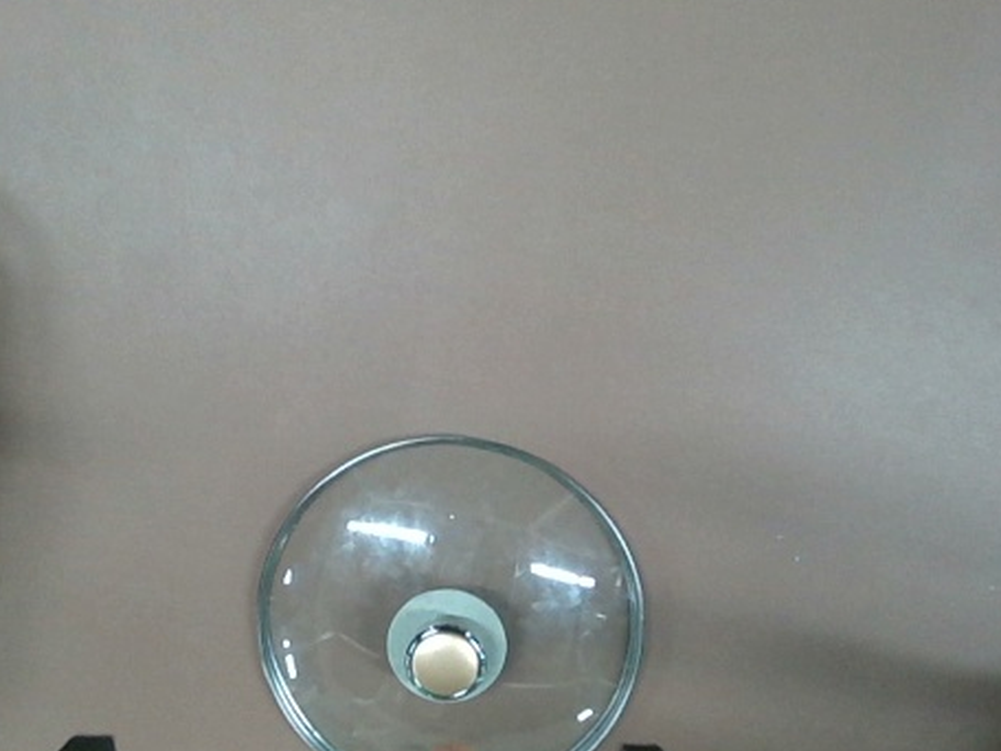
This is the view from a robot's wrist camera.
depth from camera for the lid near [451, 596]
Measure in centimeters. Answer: 50.6 centimeters.
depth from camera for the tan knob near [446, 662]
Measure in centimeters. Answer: 48.1 centimeters.
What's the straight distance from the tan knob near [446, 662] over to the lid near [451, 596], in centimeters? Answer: 4.2 centimeters.
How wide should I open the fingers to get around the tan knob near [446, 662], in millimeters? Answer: 41 millimeters.
